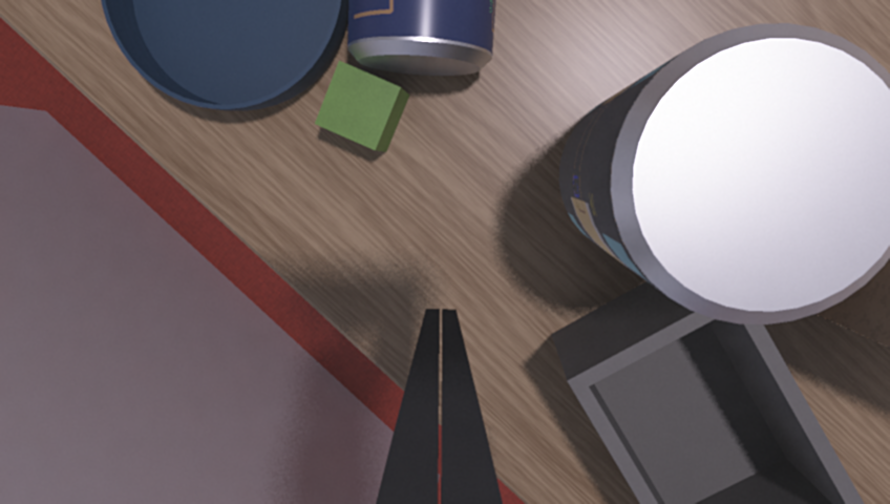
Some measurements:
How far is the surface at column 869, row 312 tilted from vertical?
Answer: ~0 deg
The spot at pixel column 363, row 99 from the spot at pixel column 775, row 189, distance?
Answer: ~149 millimetres
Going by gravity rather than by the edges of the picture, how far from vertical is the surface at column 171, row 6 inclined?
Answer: ~90 deg
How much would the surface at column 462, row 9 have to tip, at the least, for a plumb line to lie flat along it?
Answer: ~53 deg
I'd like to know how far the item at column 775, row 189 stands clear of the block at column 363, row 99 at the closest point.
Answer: ~67 millimetres
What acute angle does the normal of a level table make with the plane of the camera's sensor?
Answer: ~81 deg
